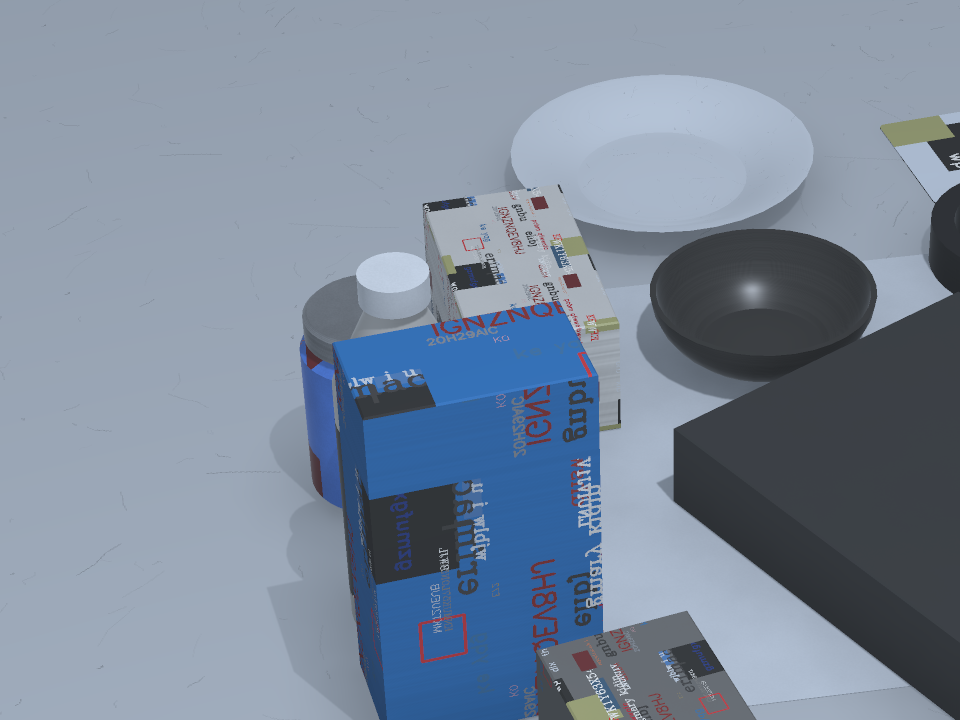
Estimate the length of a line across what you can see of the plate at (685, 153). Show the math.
Actual size ≈ 16.3 cm
Endpoints: (511, 153), (812, 153)
Apparent size = 812 − 511 = 301 px
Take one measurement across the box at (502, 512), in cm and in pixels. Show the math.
Actual size ≈ 10.6 cm
Endpoints: (348, 526), (600, 504)
Apparent size = √((600 − 348)² + (526 − 504)²) = 253 px
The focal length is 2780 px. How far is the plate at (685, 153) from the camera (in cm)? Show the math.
Depth = focal length × actual size ÷ apparent size = 2780 × 16.3 ÷ 301 = 150.5 cm
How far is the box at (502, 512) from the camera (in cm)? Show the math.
Depth = focal length × actual size ÷ apparent size = 2780 × 10.6 ÷ 253 = 116.5 cm
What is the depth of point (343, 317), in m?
1.250
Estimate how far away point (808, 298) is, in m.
1.405
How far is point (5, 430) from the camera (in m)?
1.359
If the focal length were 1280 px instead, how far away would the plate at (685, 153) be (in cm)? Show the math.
Depth = focal length × actual size ÷ apparent size = 1280 × 16.3 ÷ 301 = 69.3 cm
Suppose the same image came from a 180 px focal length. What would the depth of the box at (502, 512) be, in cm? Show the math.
Depth = focal length × actual size ÷ apparent size = 180 × 10.6 ÷ 253 = 7.5 cm
